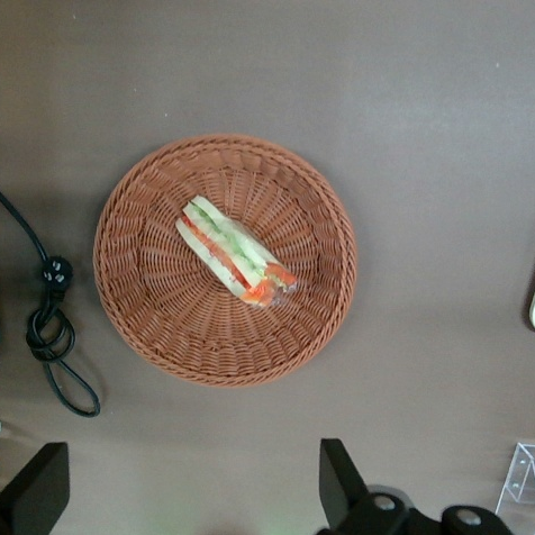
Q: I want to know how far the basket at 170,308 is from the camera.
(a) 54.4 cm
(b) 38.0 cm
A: a
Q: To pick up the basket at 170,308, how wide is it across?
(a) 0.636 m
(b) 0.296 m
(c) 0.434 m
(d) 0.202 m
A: b
